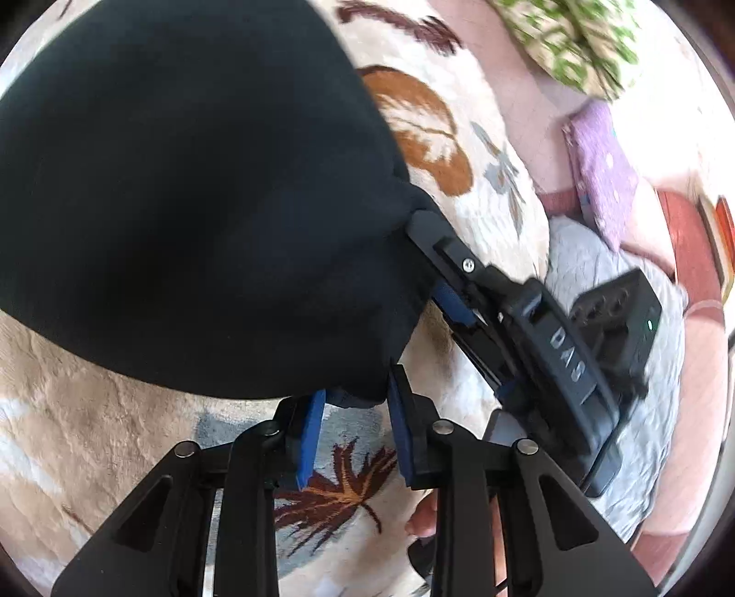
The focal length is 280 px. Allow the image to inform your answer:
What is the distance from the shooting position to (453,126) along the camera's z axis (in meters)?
0.219

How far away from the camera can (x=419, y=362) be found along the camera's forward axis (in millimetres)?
186

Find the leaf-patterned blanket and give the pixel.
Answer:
(115, 423)

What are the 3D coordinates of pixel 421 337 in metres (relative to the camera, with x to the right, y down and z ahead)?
(0.046, 0.025, 0.187)

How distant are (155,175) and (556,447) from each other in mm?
186

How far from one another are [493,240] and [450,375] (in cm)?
14.8

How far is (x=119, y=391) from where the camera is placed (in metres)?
0.075

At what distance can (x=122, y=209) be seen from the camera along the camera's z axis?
0.067 meters

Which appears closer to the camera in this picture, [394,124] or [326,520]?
[326,520]

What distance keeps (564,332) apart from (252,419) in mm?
131

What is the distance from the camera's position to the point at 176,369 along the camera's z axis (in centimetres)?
8.9

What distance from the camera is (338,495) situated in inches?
5.55

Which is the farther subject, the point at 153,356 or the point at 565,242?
the point at 565,242

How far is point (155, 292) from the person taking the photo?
79 millimetres

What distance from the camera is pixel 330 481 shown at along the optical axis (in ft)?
0.454

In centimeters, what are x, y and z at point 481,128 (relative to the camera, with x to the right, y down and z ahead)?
(15.2, -20.5, 26.6)

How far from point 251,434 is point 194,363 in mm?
39

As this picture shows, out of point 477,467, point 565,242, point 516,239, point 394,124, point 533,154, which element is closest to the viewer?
point 477,467
